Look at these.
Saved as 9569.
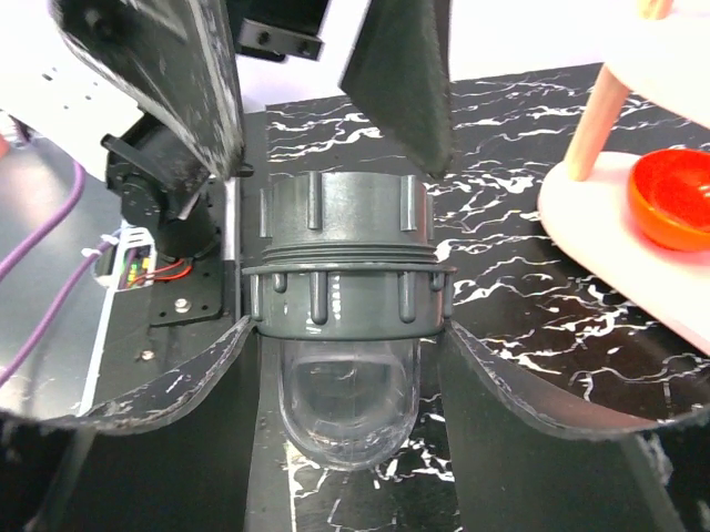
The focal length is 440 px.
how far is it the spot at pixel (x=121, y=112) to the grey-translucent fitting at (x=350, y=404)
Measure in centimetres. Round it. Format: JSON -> {"result_cm": 34}
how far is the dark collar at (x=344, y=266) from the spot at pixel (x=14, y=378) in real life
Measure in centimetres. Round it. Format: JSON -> {"result_cm": 42}
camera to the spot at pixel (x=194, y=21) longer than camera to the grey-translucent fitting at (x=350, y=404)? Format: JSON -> {"result": false}
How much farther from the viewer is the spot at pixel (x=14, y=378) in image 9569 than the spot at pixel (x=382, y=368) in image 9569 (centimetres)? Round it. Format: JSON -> {"result_cm": 27}
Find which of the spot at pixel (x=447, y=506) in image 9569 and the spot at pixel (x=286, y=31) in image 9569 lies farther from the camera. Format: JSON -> {"result": "spot at pixel (x=447, y=506) in image 9569"}
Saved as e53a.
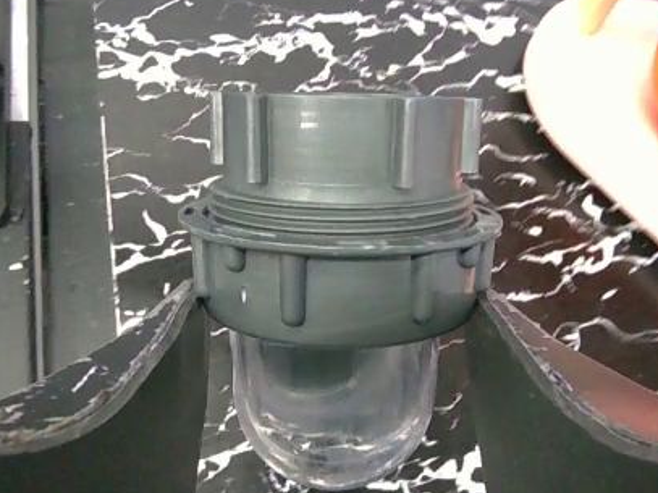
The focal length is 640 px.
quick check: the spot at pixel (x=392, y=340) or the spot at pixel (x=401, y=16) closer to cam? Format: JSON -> {"result": "spot at pixel (x=392, y=340)"}
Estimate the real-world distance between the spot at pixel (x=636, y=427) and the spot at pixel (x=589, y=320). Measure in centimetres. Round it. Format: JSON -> {"result_cm": 33}
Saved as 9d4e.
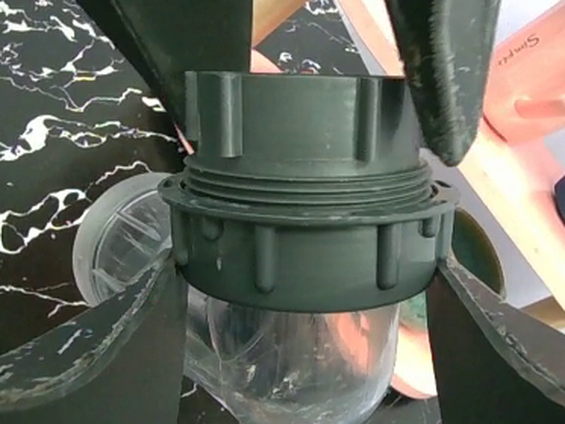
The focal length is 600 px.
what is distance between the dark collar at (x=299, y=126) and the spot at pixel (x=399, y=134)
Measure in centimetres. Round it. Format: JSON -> {"result_cm": 2}
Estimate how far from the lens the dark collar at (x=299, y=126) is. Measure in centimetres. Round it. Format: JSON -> {"result_cm": 11}
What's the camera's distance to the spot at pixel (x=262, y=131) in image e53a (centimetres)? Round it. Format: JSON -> {"result_cm": 11}
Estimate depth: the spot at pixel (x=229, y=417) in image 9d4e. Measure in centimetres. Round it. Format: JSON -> {"result_cm": 40}
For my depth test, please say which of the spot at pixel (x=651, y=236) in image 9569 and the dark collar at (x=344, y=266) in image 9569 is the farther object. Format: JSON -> {"result": "spot at pixel (x=651, y=236) in image 9569"}
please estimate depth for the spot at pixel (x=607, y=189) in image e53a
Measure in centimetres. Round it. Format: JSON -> {"result_cm": 40}
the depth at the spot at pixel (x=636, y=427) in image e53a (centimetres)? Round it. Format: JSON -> {"result_cm": 7}
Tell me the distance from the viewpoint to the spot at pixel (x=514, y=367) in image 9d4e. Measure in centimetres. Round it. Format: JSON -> {"result_cm": 8}
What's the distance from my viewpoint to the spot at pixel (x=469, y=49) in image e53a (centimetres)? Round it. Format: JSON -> {"result_cm": 46}
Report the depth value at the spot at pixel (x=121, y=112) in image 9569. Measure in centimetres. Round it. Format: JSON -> {"result_cm": 35}
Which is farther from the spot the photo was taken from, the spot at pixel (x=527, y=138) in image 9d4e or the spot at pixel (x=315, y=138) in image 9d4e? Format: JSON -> {"result": "spot at pixel (x=527, y=138) in image 9d4e"}
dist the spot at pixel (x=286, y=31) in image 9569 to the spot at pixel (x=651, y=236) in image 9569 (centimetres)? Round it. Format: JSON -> {"result_cm": 37}
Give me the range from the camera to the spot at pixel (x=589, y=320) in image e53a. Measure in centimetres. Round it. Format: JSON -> {"result_cm": 38}
